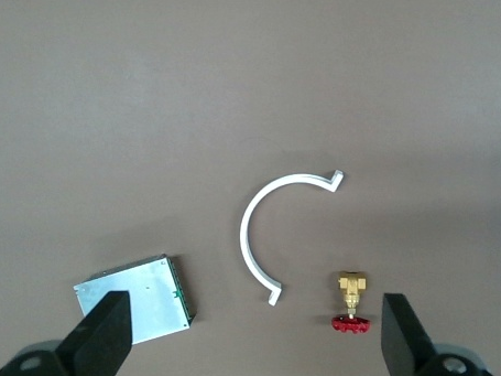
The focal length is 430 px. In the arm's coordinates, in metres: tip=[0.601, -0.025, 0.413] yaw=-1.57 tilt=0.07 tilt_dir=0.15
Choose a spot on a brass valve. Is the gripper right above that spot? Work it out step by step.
Brass valve: at (351, 282)
Going straight down, the gripper lands at: (279, 193)
Offset right in the image ≈ 0.094 m
Offset up in the image ≈ -0.117 m
Image right, in the arm's axes = (cos(yaw), sin(yaw)) = (cos(-1.57), sin(-1.57)) = (0.001, -1.000)
Image up, in the arm's axes = (-sin(yaw), cos(yaw)) = (1.000, 0.001)
Move = offset right · image right + offset up · image up = 0.094 · (0.001, -1.000) + (-0.117) · (1.000, 0.001) = (-0.117, -0.094) m
Goal = tip + move = (0.601, -0.025) + (-0.117, -0.094) = (0.484, -0.119) m
Distance to move = √((-0.117)² + (-0.094)²) = 0.150 m
Lined up (within 0.02 m)? 0.150 ≥ 0.02, so no
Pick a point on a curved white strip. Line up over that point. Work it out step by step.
Curved white strip: at (331, 183)
Going straight down, the gripper lands at: (279, 193)
Offset right in the image ≈ 0.069 m
Offset up in the image ≈ 0.014 m
Image right, in the arm's axes = (cos(yaw), sin(yaw)) = (cos(-1.57), sin(-1.57)) = (0.001, -1.000)
Image up, in the arm's axes = (-sin(yaw), cos(yaw)) = (1.000, 0.001)
Move = offset right · image right + offset up · image up = 0.069 · (0.001, -1.000) + 0.014 · (1.000, 0.001) = (0.014, -0.069) m
Goal = tip + move = (0.601, -0.025) + (0.014, -0.069) = (0.615, -0.094) m
Distance to move = √(0.014² + (-0.069)²) = 0.070 m
Lined up already (within 0.02 m)? 0.070 ≥ 0.02, so no
